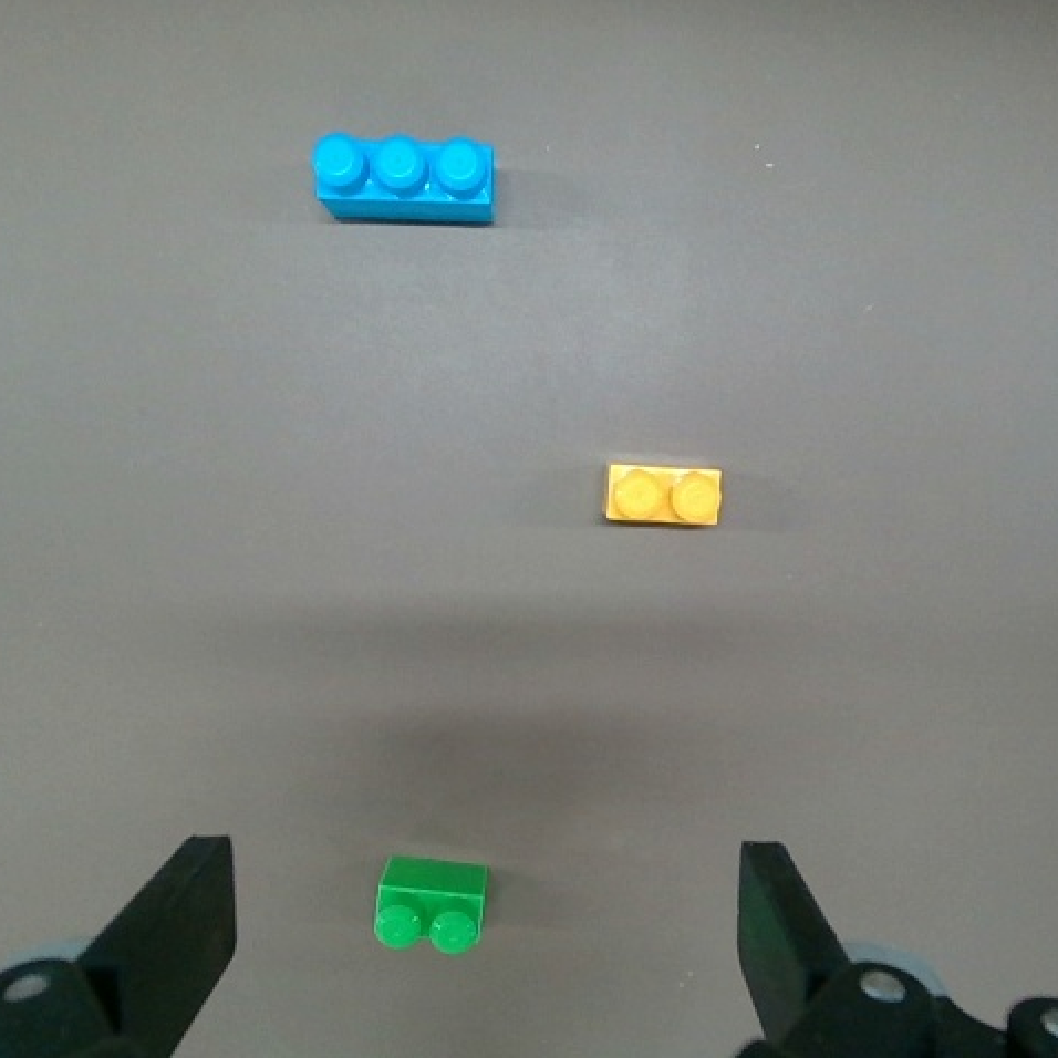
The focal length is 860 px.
The length of the yellow block located at (642, 492) is what? -> Around 62 mm, longest side.
is the blue brick located at (397, 178) over 18 mm wide
Write 1 for yes and 0 for no. -> 1
Compute the real length of the blue brick located at (397, 178). -> That's around 94 mm.
What's the range from the camera to the blue brick located at (397, 178)? -> Roughly 449 mm.
How wide should I open the fingers to get around the small green two-stud brick located at (428, 897)? -> About 62 mm.
